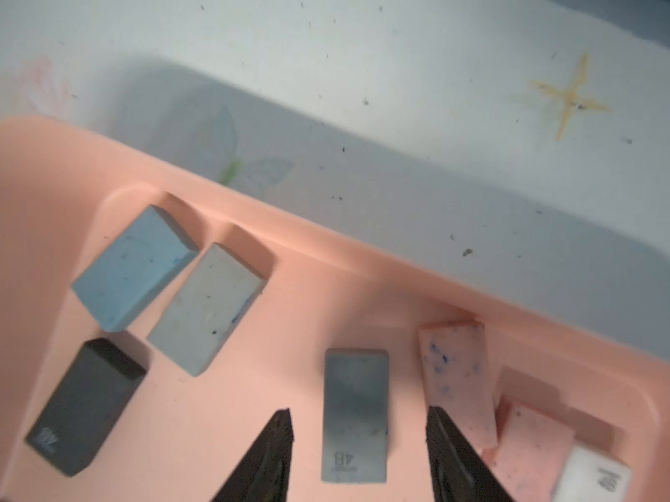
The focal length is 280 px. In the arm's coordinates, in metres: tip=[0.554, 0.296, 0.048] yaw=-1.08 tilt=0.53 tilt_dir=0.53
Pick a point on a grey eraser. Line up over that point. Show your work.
Grey eraser: pixel (355, 392)
Where the gripper would land: (353, 399)
Gap right in the image: about 0.001 m
Gap up in the image: about 0.003 m
Image right, in the arm's axes = (cos(yaw), sin(yaw)) = (cos(-1.08), sin(-1.08)) = (0.471, -0.882)
Image up, in the arm's axes = (-sin(yaw), cos(yaw)) = (0.882, 0.471)
Move = gap right * image right + gap up * image up = 0.001 * (0.471, -0.882) + 0.003 * (0.882, 0.471) = (0.003, 0.001) m
Target = tip + move = (0.554, 0.296) + (0.003, 0.001) = (0.557, 0.297) m
Distance to move = sqrt(0.003^2 + 0.001^2) = 0.003 m
Lined up before the move (within 0.02 m)? 0.003 < 0.02, so yes
